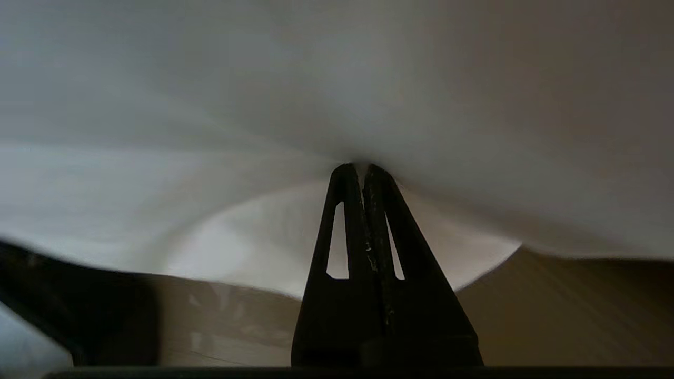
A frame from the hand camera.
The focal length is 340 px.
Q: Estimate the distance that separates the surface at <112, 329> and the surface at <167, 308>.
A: about 7.5 inches
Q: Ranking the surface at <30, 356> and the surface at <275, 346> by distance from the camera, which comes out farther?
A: the surface at <275, 346>
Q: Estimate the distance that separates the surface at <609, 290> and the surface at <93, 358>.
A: about 21.6 inches
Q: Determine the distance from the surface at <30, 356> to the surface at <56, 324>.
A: about 1.3 inches
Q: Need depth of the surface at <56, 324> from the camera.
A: about 14.4 inches
